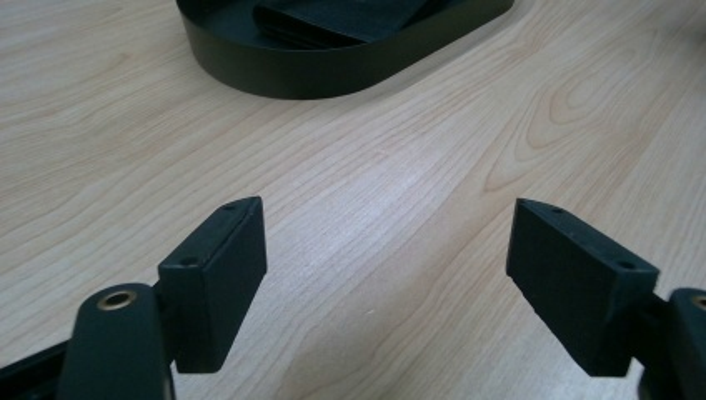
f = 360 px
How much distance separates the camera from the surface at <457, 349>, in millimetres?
About 130 millimetres
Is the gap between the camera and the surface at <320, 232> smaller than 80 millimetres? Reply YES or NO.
NO
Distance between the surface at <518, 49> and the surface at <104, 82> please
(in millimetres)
About 274 millimetres
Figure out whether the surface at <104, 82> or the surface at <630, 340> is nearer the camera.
The surface at <630, 340>
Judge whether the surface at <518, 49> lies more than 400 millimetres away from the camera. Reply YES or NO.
NO
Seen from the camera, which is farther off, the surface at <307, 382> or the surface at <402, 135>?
The surface at <402, 135>
